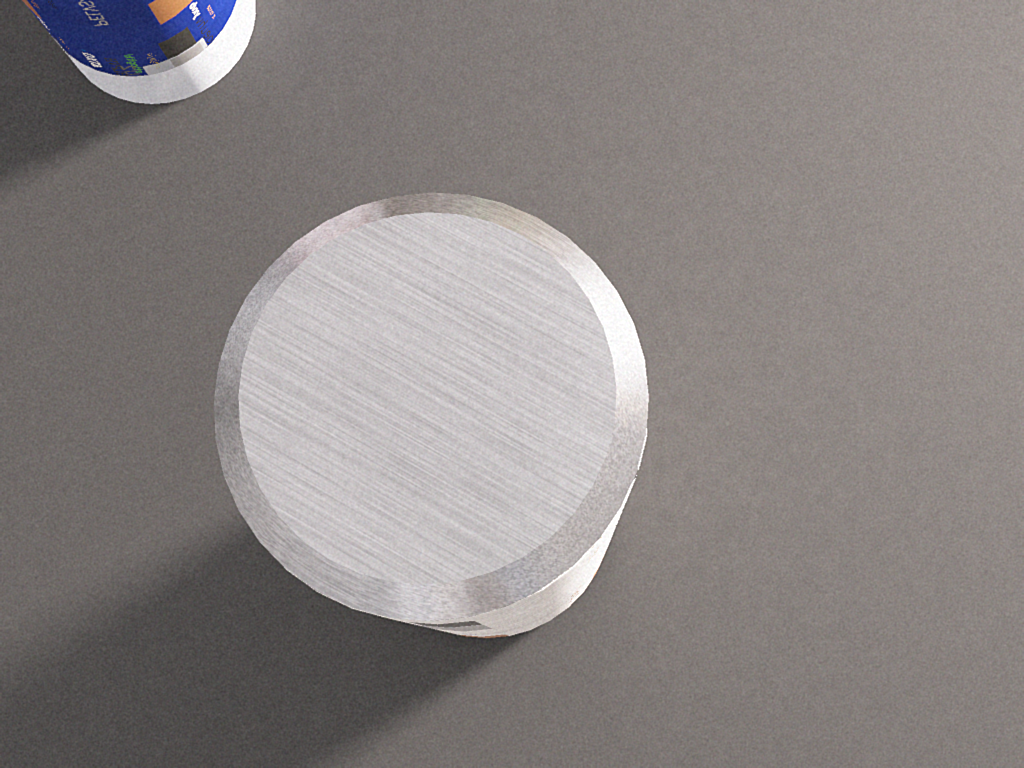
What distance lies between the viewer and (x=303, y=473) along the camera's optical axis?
155 millimetres

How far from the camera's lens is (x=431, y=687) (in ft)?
0.919

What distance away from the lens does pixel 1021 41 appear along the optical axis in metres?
0.305

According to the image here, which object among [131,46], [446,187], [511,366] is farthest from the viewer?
[446,187]

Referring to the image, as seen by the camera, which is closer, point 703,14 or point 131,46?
point 131,46

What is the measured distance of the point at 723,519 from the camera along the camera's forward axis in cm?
28.5

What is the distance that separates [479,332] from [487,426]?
11 mm

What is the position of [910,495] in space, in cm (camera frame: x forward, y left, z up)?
(28.5, -8.6, -2.4)

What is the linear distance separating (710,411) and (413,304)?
0.144 m

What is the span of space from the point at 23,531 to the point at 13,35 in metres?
0.119

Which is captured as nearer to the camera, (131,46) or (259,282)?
(259,282)

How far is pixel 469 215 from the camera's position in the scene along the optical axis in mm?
161

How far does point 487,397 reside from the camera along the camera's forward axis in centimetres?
15.6

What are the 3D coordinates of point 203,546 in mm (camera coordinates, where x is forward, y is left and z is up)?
(288, 67, -36)

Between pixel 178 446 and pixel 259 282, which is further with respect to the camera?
pixel 178 446

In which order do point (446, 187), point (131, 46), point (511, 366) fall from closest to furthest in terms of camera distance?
point (511, 366), point (131, 46), point (446, 187)

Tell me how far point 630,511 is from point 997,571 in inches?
3.11

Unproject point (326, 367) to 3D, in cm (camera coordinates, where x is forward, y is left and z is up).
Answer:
(15.7, 2.2, 0.2)

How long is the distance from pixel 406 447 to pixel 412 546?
1.2 centimetres

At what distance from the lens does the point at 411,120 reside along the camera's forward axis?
1.006 feet

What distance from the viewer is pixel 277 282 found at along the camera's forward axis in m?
0.160

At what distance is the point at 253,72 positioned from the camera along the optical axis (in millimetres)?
311

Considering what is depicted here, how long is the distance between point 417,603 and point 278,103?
0.609 ft
